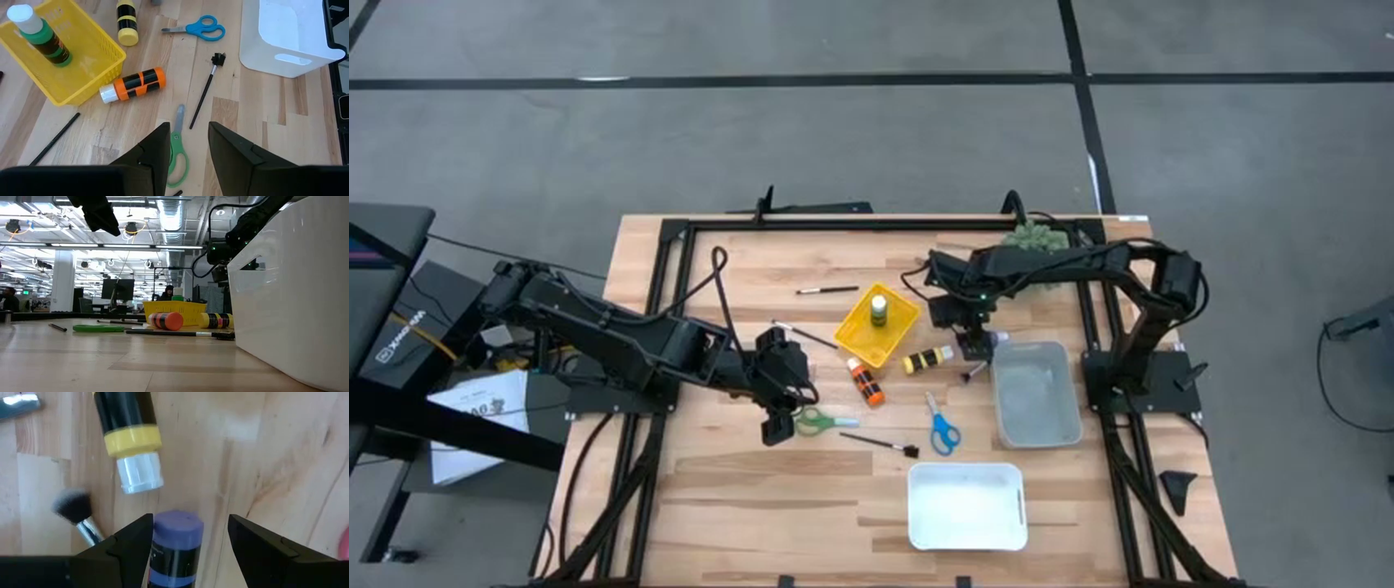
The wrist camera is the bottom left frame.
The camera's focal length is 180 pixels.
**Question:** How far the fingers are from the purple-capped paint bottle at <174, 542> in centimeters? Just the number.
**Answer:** 1.8

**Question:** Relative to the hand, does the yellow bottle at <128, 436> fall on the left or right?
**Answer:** left

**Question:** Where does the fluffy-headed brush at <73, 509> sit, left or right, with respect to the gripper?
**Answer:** left

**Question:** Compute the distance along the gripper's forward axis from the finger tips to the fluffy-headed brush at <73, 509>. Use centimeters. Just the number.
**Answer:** 2.3

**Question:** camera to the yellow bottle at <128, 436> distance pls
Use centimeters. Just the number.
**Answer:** 9.5

